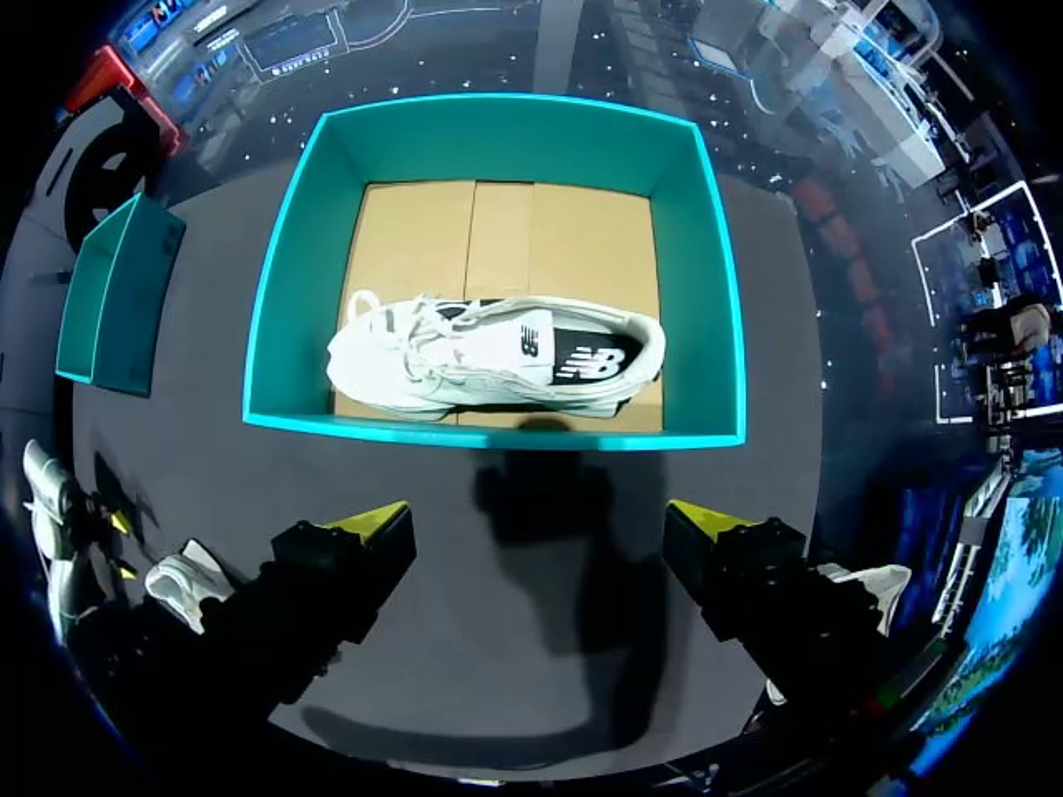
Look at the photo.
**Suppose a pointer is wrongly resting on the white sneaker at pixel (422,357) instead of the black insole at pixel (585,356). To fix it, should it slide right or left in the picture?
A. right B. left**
A

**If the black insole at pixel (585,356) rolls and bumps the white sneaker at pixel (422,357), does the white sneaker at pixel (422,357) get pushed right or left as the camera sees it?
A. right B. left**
B

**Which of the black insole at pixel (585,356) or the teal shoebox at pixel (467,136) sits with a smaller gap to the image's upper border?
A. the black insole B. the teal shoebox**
B

